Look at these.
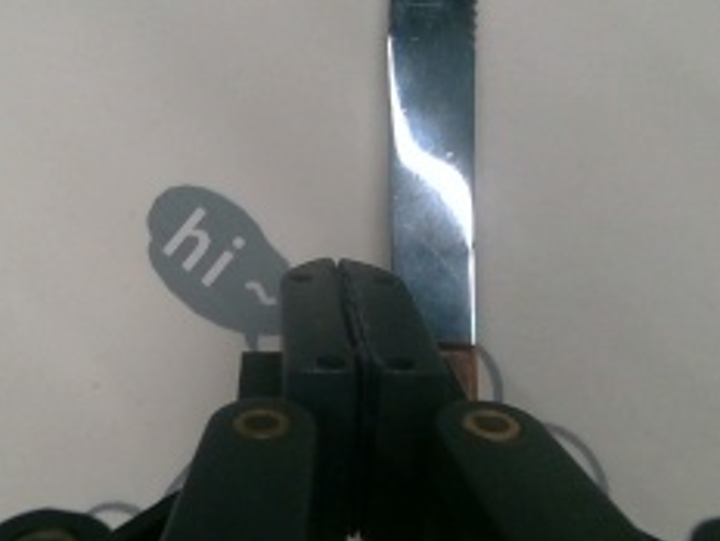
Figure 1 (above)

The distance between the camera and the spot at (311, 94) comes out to 12 centimeters.
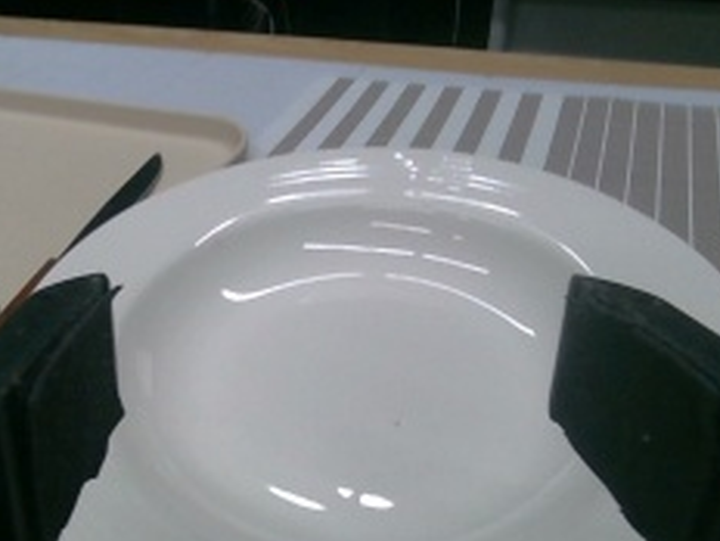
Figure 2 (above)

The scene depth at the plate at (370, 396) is 21 centimeters.
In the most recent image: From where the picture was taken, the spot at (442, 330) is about 23 centimeters away.
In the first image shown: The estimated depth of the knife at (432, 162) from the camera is 12 centimeters.
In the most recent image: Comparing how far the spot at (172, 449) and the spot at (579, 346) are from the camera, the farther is the spot at (172, 449).
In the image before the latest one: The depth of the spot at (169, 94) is 12 centimeters.
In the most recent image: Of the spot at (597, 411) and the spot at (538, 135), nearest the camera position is the spot at (597, 411).
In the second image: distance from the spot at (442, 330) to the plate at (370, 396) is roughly 4 centimeters
